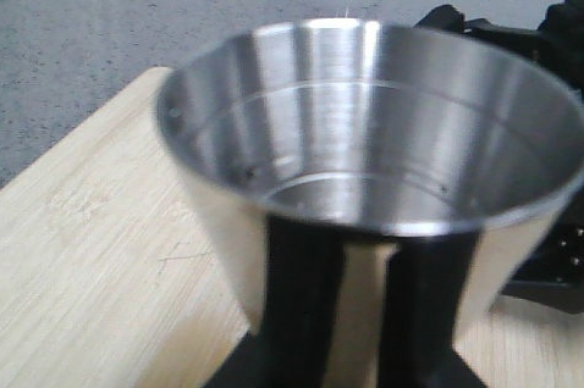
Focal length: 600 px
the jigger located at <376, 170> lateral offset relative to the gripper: 0.5 centimeters to the right.
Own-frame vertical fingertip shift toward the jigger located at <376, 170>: Up.
